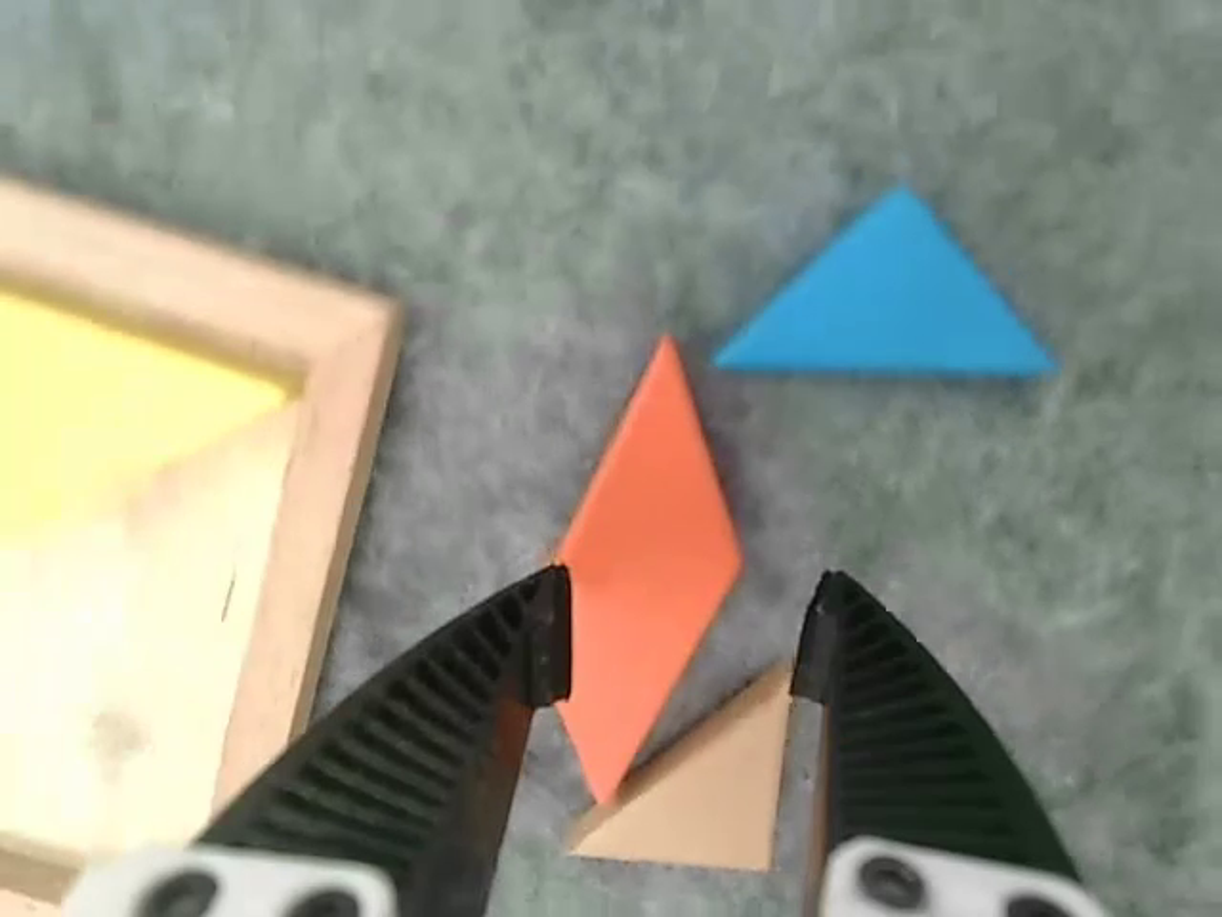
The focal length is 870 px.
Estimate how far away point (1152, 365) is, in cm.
12.9
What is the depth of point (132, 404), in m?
0.126
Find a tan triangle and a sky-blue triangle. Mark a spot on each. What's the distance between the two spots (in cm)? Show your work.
Tan triangle: pixel (716, 795), depth ≈ 14.3 cm
Sky-blue triangle: pixel (883, 302), depth ≈ 12.0 cm
Offset in the image plane ≈ 7.9 cm
Depth offset = 14.3 - 12.0 = 2.3 cm
Straight-line distance = sqrt(offset in the image plane^2 + depth offset^2) = sqrt(7.9^2 + 2.3^2) = 8.2 cm
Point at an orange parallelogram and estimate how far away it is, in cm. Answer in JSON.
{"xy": [652, 554], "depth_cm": 13.3}
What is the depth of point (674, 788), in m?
0.142
